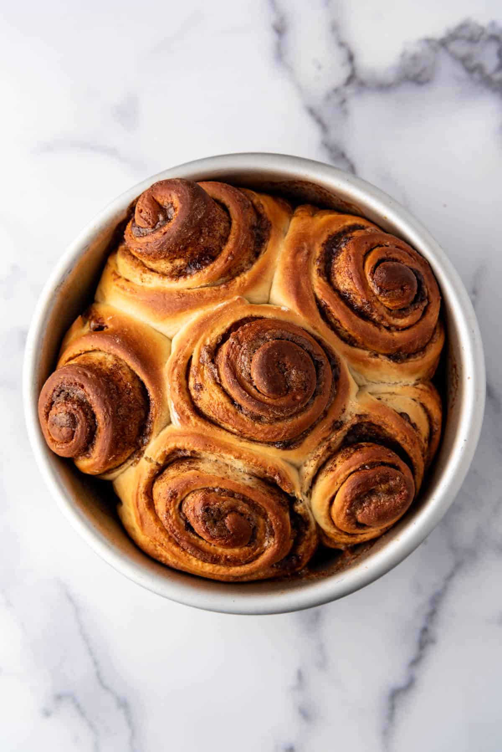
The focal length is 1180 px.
Is the roll center swirl at pixel (217, 518) out past 1.2 m from the camera?
Answer:
No.
In this picture, how far from the camera is pixel (205, 106)?
Answer:
Estimated at 0.685 m.
Give the depth of the dough spiral at pixel (217, 508) relative to the camera.
Answer:
About 0.535 m from the camera.
Find the depth of pixel (295, 43).
Answer:
Close to 0.686 m.
I want to know how far pixel (382, 37) is from the camera.
Answer:
Looks like 0.684 m.
Camera-to-pixel (481, 274) range?
Answer:
Around 0.671 m.
